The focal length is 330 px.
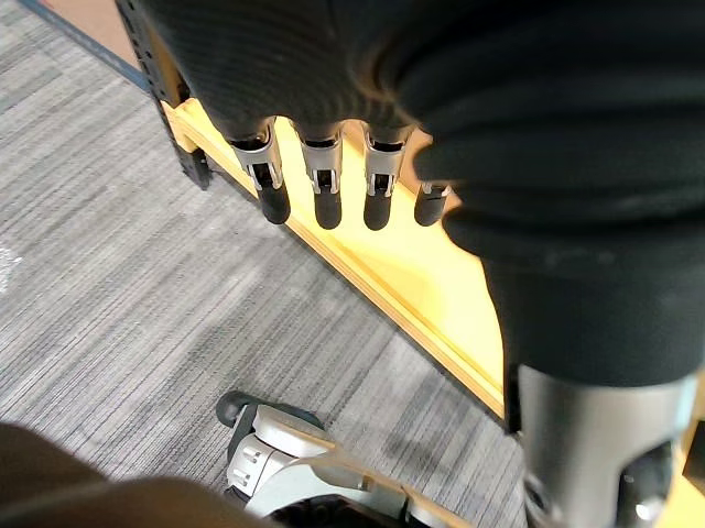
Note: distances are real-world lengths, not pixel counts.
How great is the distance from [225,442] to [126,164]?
56.8 centimetres

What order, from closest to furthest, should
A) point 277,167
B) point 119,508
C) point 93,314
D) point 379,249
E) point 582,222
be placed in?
point 582,222 < point 119,508 < point 277,167 < point 379,249 < point 93,314

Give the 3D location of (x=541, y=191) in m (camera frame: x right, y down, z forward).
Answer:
(0.028, -0.013, 0.053)

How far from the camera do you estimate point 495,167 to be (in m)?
0.056

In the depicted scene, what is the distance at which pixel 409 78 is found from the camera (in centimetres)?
6.1

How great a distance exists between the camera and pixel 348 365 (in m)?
0.633

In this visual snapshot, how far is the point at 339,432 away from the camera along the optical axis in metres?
0.593

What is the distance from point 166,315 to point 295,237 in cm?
27.6

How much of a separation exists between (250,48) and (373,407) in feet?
2.036

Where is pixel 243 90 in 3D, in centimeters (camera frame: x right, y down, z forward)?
(-3.0, -4.6, 8.2)

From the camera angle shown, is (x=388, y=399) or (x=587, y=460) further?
(x=388, y=399)

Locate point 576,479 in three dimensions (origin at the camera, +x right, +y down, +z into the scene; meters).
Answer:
(0.044, 0.042, 0.068)

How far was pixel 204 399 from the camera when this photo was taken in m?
0.573

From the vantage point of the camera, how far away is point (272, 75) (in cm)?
7.5

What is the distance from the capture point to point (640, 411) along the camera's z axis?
0.195 ft

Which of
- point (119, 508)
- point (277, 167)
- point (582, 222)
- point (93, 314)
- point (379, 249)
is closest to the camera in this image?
point (582, 222)

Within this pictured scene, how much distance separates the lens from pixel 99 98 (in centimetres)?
69.7

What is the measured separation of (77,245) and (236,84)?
71.2 cm

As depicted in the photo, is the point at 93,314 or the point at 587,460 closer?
the point at 587,460

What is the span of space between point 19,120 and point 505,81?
969 mm

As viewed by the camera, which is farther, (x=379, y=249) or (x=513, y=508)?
(x=513, y=508)

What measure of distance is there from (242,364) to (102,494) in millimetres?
559

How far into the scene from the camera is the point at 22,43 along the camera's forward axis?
0.706m
